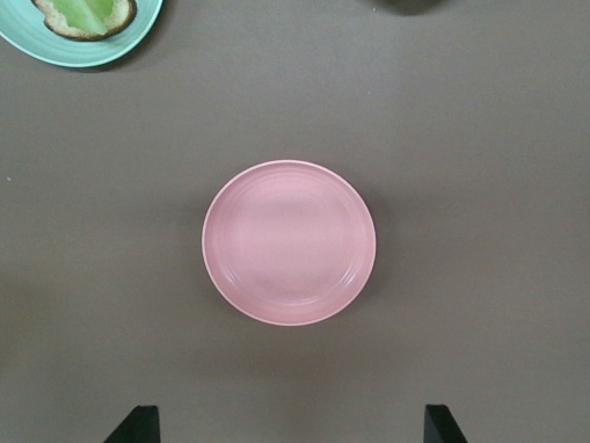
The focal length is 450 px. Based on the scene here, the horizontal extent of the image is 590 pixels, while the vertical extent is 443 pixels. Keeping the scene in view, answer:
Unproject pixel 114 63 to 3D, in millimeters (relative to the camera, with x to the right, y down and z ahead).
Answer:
(-192, -168, 497)

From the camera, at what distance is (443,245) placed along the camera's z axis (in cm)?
53.2

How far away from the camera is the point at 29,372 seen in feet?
1.956

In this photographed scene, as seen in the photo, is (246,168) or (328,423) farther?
(328,423)

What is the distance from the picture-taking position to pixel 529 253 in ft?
1.738

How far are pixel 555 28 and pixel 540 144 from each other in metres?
0.121

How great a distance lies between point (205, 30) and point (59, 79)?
16.7cm

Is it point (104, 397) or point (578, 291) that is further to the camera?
point (104, 397)

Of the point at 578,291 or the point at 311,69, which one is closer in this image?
the point at 311,69

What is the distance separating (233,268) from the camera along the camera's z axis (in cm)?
54.3

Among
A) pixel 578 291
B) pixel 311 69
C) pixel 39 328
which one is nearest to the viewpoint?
pixel 311 69

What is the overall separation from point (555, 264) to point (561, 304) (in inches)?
2.20

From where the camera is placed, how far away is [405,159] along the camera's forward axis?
0.509 meters

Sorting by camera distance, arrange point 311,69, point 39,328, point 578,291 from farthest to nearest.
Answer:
point 39,328, point 578,291, point 311,69

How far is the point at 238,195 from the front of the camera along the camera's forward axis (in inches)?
20.40

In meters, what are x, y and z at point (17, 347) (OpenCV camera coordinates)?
(-0.356, 0.162, 0.587)

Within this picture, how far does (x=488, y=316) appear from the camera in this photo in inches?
21.73

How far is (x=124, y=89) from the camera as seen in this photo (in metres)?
0.503

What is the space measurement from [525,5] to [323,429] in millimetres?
568

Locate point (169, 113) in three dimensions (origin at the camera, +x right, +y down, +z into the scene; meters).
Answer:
(-0.137, -0.118, 0.508)

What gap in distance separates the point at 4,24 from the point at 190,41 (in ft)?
0.602

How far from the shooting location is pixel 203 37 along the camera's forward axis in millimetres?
487

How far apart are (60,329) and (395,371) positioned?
0.435 m
